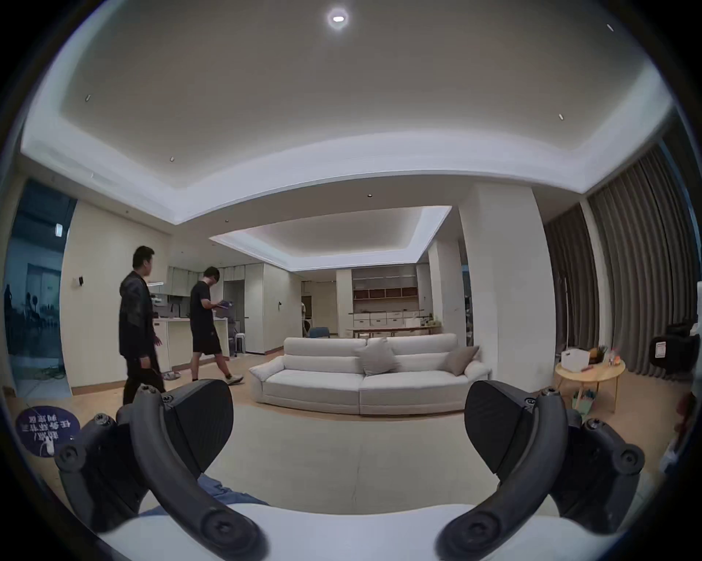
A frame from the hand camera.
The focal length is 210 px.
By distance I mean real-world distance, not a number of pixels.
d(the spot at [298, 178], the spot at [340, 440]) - 2.21m
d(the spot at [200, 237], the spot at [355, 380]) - 3.32m
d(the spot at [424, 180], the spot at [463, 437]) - 2.11m
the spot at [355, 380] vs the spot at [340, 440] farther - The spot at [355, 380]
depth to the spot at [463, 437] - 0.70m
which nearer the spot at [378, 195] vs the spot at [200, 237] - The spot at [378, 195]
